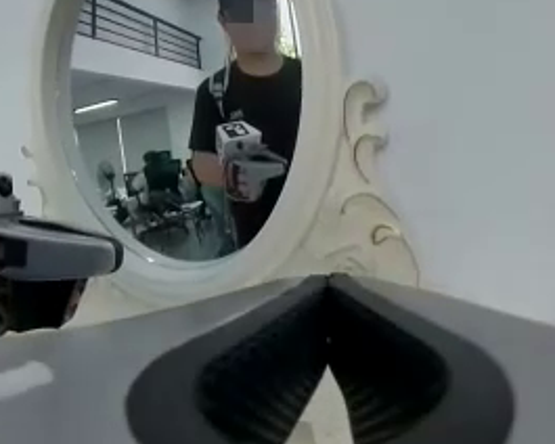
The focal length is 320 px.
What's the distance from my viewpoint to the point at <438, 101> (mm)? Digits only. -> 312
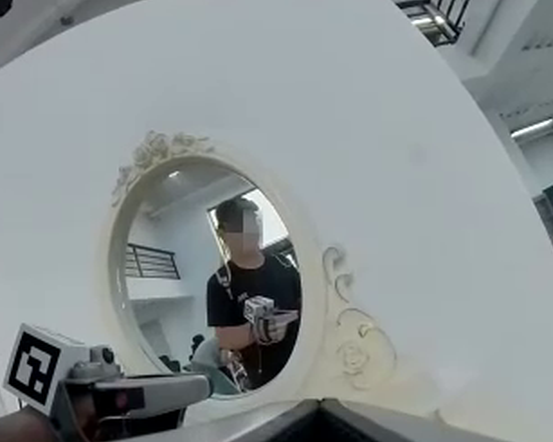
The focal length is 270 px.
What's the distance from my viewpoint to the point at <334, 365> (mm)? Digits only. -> 484
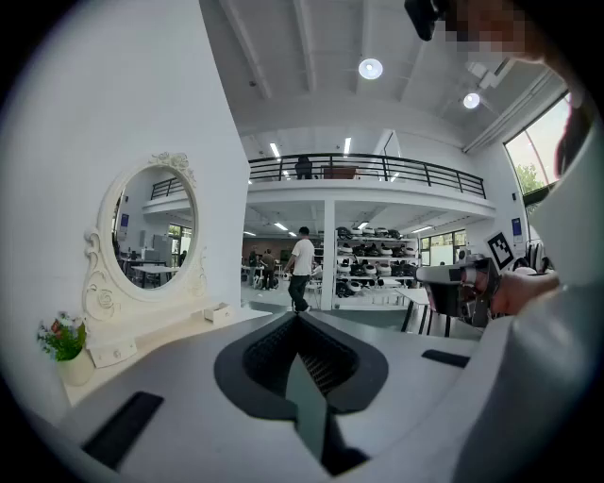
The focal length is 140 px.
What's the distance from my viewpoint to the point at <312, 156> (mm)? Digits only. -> 3342
